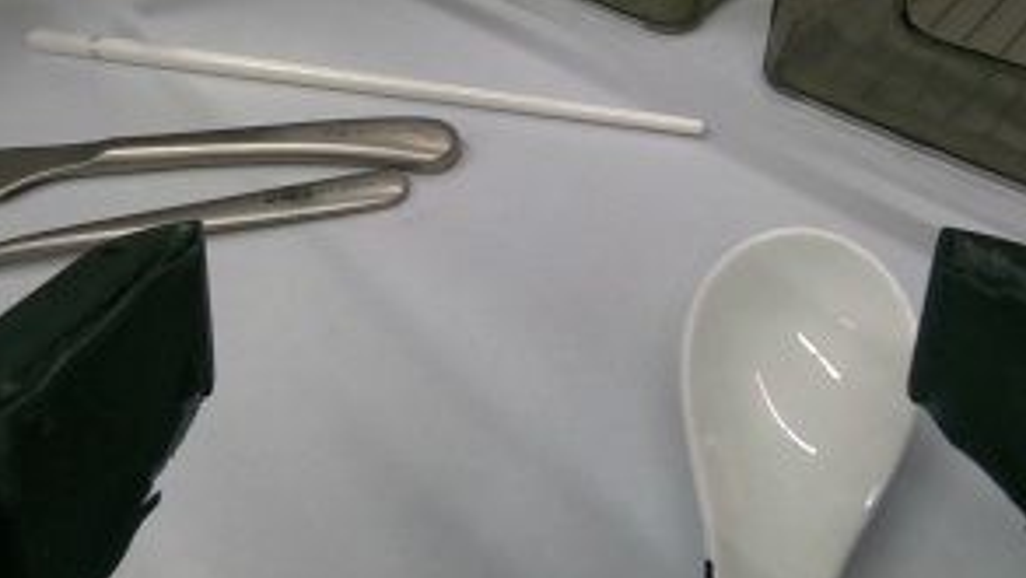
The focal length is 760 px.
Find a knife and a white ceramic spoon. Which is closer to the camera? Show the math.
Knife: pixel (414, 145), depth ≈ 21.3 cm
White ceramic spoon: pixel (800, 334), depth ≈ 14.6 cm
Comparison: 14.6 < 21.3
Closer: white ceramic spoon
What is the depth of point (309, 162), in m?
0.219
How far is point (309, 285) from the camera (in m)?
0.189
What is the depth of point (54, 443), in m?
0.058
